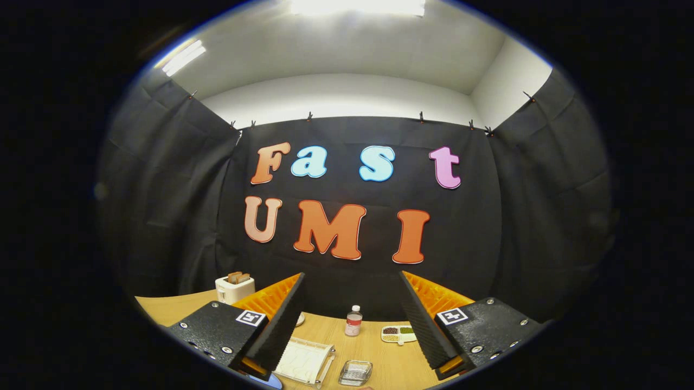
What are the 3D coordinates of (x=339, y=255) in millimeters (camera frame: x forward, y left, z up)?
(806, 60, -295)

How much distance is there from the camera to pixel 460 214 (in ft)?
2.526

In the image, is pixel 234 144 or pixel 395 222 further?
pixel 234 144

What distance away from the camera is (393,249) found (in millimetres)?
778

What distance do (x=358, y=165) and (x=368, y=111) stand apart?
2.203 ft

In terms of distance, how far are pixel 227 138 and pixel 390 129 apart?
4.083 ft

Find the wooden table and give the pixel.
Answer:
[379,352]

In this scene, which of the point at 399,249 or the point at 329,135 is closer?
the point at 399,249

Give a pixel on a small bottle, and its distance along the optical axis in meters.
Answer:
(353, 320), 0.503 meters

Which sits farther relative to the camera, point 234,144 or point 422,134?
point 234,144

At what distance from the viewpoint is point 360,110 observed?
1233mm

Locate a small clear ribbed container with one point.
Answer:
[355,372]

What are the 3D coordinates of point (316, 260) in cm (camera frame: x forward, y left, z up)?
(81.7, 17.6, -33.0)

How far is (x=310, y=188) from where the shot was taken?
3.060 feet

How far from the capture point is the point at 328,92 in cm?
134.0

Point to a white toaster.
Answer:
(232, 288)

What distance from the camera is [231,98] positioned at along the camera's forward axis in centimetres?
154.3

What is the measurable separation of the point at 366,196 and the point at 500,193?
778 millimetres

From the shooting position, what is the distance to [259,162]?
3.457ft

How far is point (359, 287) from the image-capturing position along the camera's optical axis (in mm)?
747

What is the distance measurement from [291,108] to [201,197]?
43.90 inches
